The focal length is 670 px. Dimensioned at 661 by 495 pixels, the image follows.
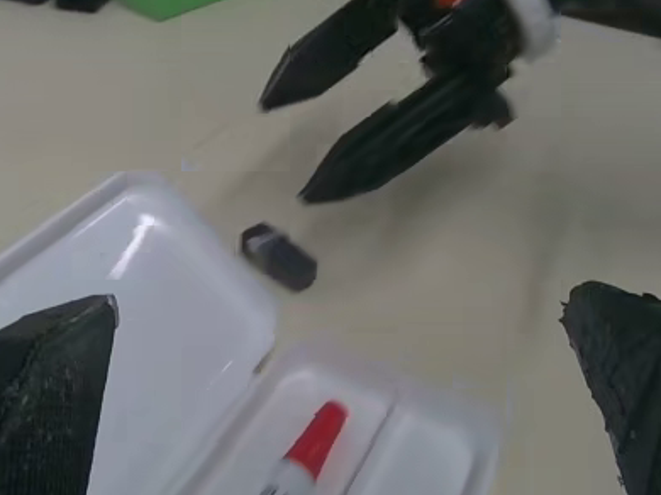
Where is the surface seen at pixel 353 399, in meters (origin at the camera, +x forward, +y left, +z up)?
(0.260, -0.009, -0.059)

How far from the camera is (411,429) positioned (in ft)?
0.83

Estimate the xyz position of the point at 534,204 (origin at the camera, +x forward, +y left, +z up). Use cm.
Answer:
(37.2, -11.1, 2.4)

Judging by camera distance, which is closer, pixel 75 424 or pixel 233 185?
pixel 75 424

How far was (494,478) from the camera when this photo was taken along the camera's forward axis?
0.794 ft

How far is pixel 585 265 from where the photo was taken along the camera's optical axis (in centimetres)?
33.7

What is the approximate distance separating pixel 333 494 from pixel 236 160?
211mm

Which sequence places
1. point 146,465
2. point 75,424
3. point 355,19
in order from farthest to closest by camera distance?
point 355,19 → point 146,465 → point 75,424

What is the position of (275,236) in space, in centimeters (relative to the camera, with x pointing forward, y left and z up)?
(31.0, 2.6, 0.5)

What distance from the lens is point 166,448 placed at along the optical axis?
222 millimetres

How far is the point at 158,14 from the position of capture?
0.55m

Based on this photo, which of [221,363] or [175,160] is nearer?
[221,363]

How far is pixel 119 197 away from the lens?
0.24 m

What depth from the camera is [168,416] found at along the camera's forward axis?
226 mm

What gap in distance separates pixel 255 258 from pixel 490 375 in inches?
4.57

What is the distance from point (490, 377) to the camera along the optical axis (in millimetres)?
276

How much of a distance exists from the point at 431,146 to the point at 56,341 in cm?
19.9

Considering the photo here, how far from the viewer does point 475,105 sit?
257 millimetres

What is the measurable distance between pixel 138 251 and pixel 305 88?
12.8cm

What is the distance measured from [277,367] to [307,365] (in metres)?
0.01

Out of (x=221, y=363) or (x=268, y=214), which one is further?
(x=268, y=214)

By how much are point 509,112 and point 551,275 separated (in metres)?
0.09

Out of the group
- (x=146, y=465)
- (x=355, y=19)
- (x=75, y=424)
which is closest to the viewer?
(x=75, y=424)
